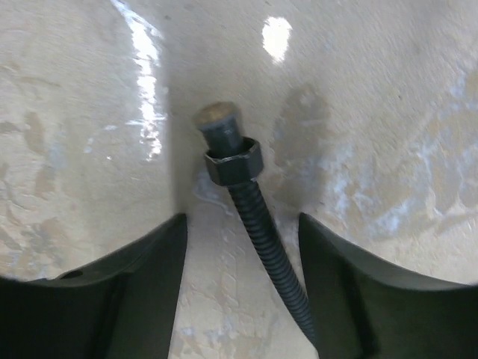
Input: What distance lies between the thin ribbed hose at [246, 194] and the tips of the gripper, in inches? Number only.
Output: 1.1
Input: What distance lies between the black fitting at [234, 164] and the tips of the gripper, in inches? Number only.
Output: 1.7
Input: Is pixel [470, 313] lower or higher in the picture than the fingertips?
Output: lower
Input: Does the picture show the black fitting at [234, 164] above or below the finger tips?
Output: above
